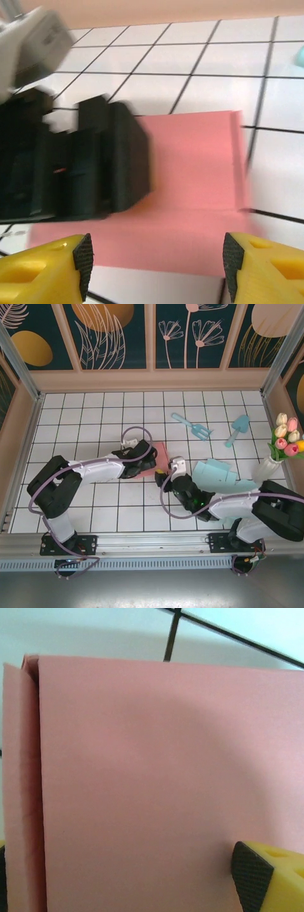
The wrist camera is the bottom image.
<question>What's the distance to the pink box near [174, 780] from the camera position, in m?</question>
<answer>0.10 m</answer>
<question>Gripper needs to face the pink box near [174, 780]. What's the shift across and up/down, in m?</question>
<answer>0.02 m right / 0.02 m up</answer>
